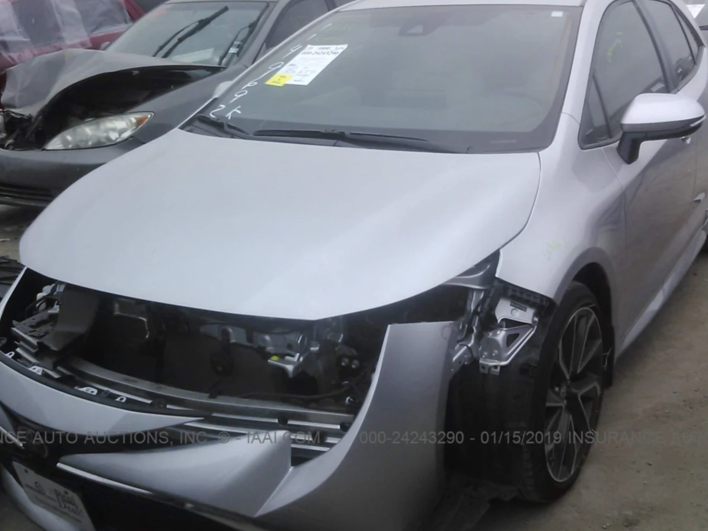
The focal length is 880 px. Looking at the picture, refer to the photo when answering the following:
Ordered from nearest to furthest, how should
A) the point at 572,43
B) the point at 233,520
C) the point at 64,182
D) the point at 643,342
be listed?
the point at 233,520
the point at 572,43
the point at 643,342
the point at 64,182

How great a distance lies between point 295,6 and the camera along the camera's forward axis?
20.7 ft

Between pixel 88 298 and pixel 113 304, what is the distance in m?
0.09

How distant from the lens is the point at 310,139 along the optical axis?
3.14 m

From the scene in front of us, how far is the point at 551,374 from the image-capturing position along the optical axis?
8.53 feet

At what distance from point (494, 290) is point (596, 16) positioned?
4.93 feet

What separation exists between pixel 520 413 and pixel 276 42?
423 cm

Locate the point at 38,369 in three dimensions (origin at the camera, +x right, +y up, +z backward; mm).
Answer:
(-914, -301, -2551)

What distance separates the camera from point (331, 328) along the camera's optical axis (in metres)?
2.35

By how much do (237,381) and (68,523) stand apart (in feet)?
2.01

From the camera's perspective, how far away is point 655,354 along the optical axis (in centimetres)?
395

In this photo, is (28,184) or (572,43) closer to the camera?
(572,43)

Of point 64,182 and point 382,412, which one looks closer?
point 382,412

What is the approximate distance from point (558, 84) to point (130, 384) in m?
1.76

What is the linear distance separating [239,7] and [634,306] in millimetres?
4092

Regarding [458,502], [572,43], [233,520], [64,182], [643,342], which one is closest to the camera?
[233,520]

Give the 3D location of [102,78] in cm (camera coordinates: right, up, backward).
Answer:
(-158, 118, -549)

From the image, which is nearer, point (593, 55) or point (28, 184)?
point (593, 55)

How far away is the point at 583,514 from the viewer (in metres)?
2.83

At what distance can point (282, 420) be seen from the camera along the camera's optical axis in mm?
2256

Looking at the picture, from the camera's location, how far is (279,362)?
2.34 m

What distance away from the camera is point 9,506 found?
2995mm

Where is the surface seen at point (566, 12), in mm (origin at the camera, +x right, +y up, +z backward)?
(829, 987, -3409)
